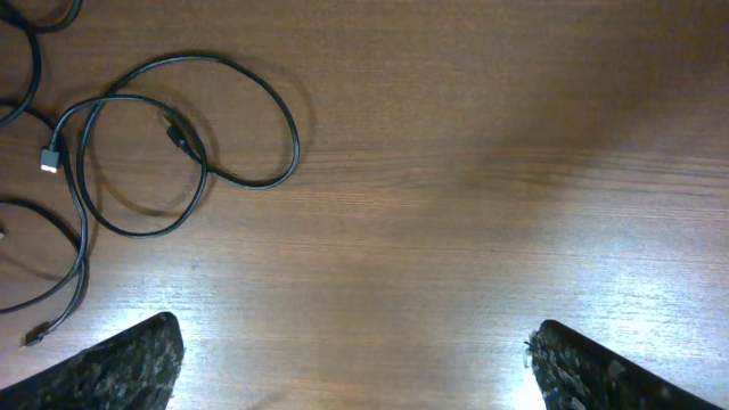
how far in front of the tool tip is the small plug @ (49, 154), along the approach -> 272 millimetres
how far left-right is the small plug @ (49, 154) relative to the hand -> Left: 309 millimetres
